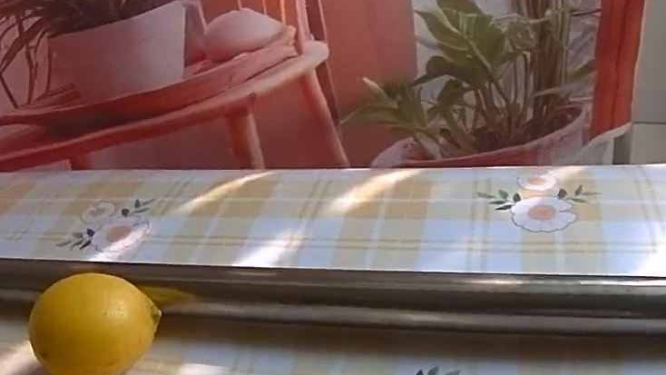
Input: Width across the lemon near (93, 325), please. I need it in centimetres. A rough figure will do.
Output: 6 centimetres
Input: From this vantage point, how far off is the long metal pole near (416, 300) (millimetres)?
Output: 301 millimetres
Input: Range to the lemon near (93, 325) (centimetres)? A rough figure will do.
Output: 31 centimetres
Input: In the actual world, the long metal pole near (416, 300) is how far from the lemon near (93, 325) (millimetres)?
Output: 149 millimetres
